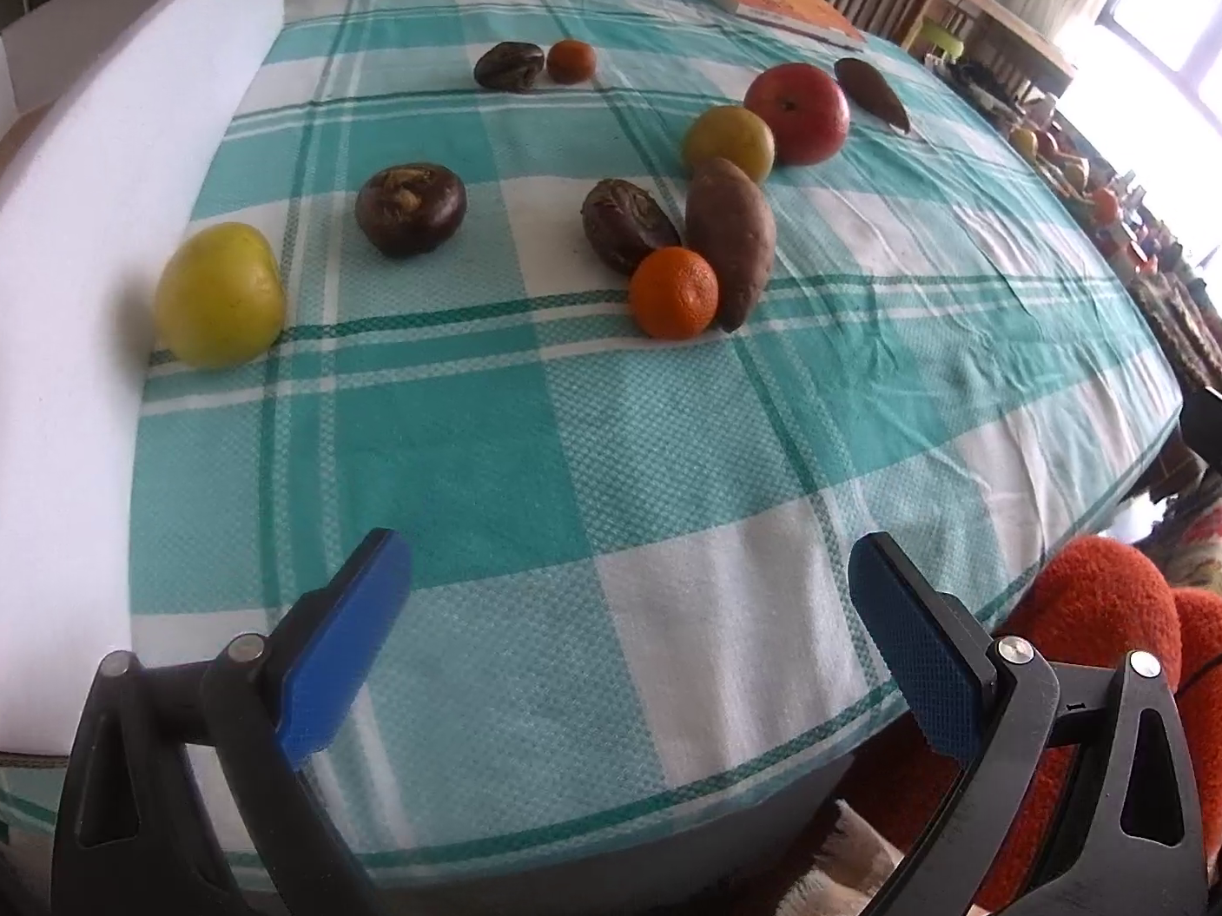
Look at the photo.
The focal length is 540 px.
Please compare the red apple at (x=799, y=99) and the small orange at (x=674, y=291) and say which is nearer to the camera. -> small orange
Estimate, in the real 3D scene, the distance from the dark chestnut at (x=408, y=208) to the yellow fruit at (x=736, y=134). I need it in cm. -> 15.8
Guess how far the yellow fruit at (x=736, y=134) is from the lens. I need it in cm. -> 24.0
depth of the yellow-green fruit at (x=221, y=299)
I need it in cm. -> 12.8
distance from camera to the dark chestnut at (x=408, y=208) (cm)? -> 18.0
